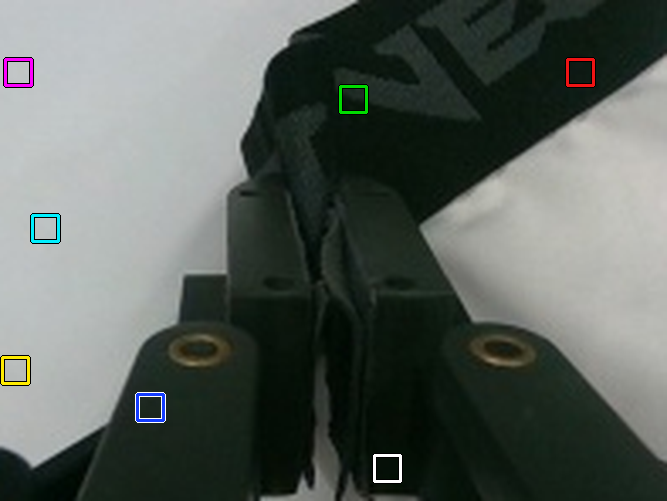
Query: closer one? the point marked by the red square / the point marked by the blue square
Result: the point marked by the blue square
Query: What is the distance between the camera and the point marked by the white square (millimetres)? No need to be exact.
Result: 83 mm
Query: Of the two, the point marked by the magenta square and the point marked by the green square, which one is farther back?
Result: the point marked by the magenta square
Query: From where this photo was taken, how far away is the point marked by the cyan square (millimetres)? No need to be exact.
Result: 154 mm
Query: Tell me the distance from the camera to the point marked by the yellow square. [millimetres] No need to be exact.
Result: 140 mm
